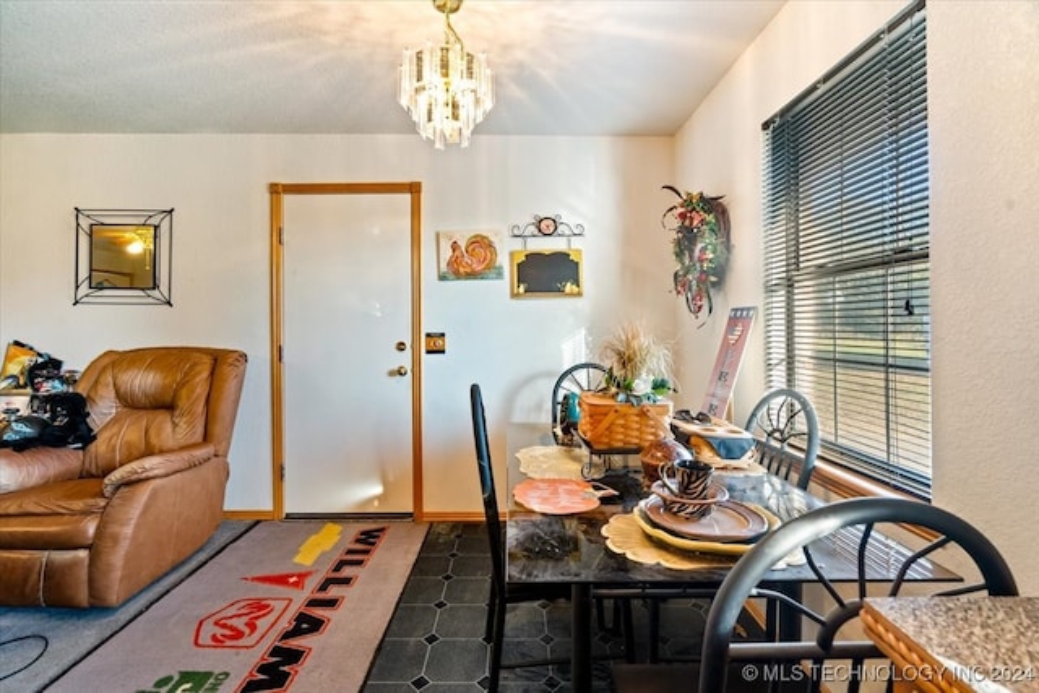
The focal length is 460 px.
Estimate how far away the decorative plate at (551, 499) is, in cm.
127.2
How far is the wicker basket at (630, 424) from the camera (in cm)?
151.3
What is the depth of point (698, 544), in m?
0.94
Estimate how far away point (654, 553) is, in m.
0.94
